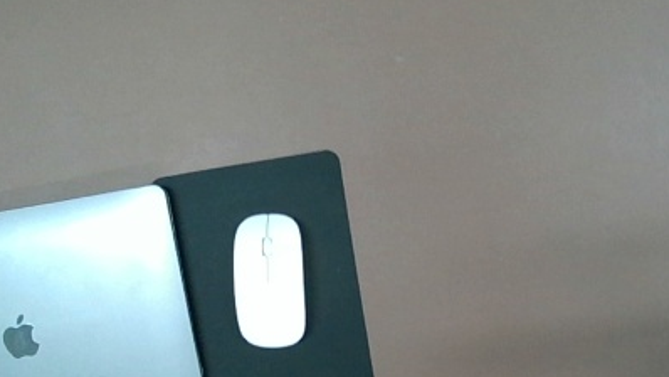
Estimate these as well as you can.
Is the silver laptop lost if only the right half of the frame is kept?
a. no
b. yes
b
Someone facing the camera is told to glance toward the silver laptop. With 12 o'clock straight ahead, should they glance nearer 3 o'clock or 9 o'clock?
a. 3 o'clock
b. 9 o'clock
a
